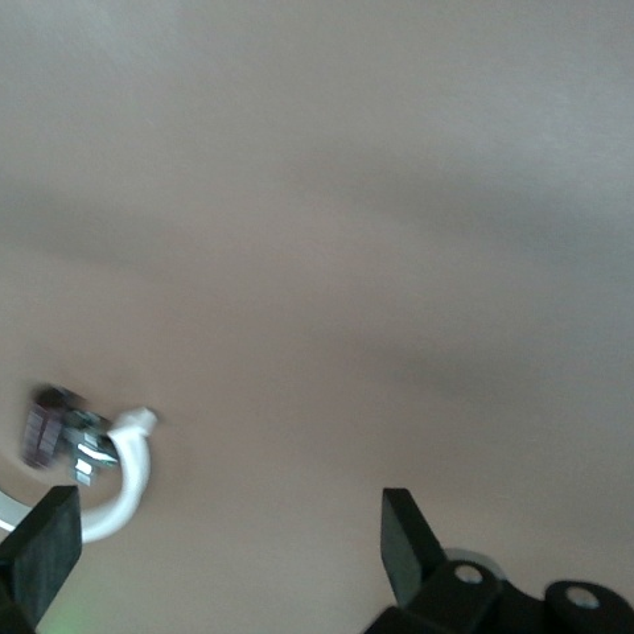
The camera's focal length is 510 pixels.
I need to move sideways to line up with the white curved strip at 135,481, and the move is 9.1 cm left.
The white curved strip at 135,481 lies ahead of the gripper tips, along the gripper axis, by 23.1 cm.
